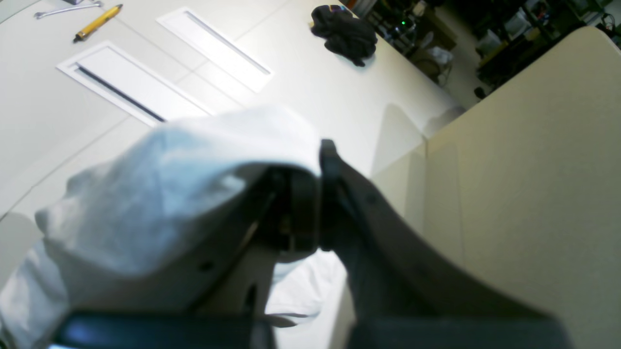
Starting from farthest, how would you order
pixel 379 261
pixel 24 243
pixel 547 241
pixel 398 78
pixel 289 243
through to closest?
pixel 398 78 → pixel 547 241 → pixel 24 243 → pixel 289 243 → pixel 379 261

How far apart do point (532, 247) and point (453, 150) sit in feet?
1.01

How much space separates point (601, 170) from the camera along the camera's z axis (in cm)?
34.7

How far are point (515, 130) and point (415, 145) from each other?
0.792ft

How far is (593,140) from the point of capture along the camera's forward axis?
0.38m

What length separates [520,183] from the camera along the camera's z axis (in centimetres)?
43.5

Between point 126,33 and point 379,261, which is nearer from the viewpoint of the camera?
point 379,261

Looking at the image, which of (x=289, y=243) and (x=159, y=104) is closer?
(x=289, y=243)

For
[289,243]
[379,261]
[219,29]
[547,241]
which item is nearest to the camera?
[379,261]

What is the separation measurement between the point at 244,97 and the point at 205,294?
1.594 feet

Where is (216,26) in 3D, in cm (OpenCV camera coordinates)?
(-19.9, -30.9, 55.3)

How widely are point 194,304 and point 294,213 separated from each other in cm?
4.9

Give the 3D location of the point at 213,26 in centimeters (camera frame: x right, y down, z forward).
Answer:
(-20.3, -30.6, 54.7)

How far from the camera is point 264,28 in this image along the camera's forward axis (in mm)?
637

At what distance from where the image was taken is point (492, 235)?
42.9cm

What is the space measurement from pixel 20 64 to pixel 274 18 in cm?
51.6

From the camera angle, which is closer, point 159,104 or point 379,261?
point 379,261

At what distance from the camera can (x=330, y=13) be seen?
2.504 feet

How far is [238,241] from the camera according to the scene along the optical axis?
0.07 metres

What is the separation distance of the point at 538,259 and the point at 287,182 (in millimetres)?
425

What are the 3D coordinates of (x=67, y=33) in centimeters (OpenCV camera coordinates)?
(-35.8, -20.8, 38.4)

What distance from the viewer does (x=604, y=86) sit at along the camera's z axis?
0.40 m

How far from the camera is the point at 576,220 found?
342mm
